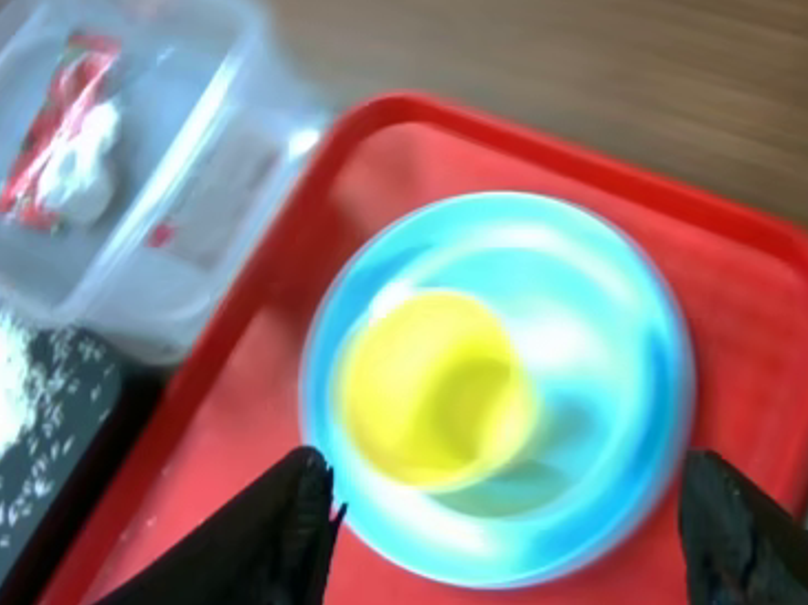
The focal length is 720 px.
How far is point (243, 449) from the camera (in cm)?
37.6
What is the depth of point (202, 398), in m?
0.391
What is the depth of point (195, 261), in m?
0.369
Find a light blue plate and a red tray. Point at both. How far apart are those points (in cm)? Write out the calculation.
Light blue plate: at (517, 250), depth ≈ 37.6 cm
Red tray: at (413, 151), depth ≈ 42.2 cm
Gap across the image ≈ 8.2 cm
Depth gap = 42.2 - 37.6 = 4.6 cm
Straight-line distance = sqrt(gap across the image^2 + depth gap^2) = sqrt(8.2^2 + 4.6^2) = 9.4 cm
